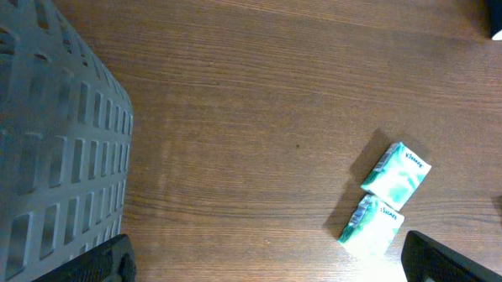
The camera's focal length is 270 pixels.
[request] How do I reposition the tool tip sideways and up or down so it's aimed at the grey slotted basket at x=58, y=151? A rough figure will do.
[reply] left 11 cm / up 1 cm
[request] Give the depth of the grey slotted basket at x=58, y=151 relative to the camera. A rough figure will do.
[reply] 14 cm
